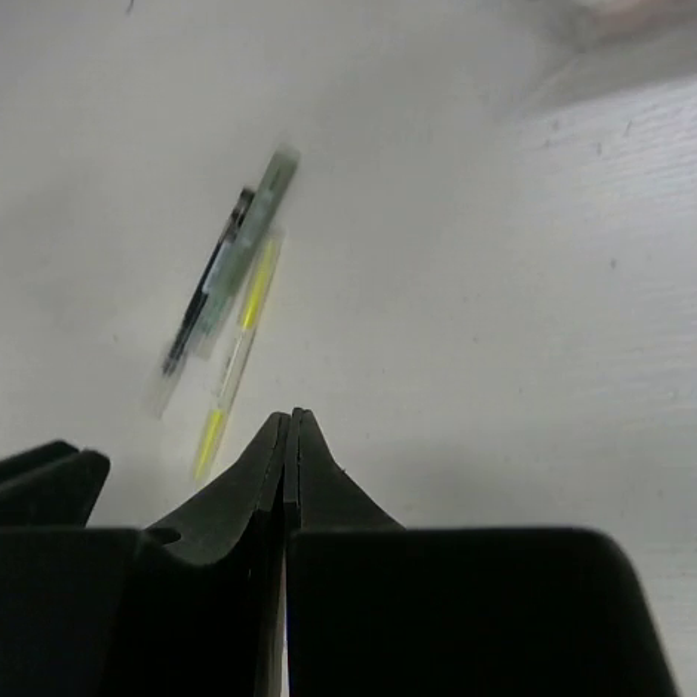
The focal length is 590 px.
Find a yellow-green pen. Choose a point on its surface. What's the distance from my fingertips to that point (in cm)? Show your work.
Where the fingertips would meet: at (293, 424), depth ~ 14.9 cm
Yellow-green pen: at (263, 270), depth ~ 29.9 cm
Forward = object depth - fingertip depth = 29.9 - 14.9 = 15.0 cm
Right of the fingertips ~ -2.1 cm
Down from the fingertips ~ -5.9 cm
Total distance = sqrt(forward**2 + right**2 + down**2) = sqrt(15.0**2 + (-2.1)**2 + (-5.9)**2) = 16.3 cm
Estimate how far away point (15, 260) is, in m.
0.400
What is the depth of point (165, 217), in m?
0.331
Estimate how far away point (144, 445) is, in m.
0.351
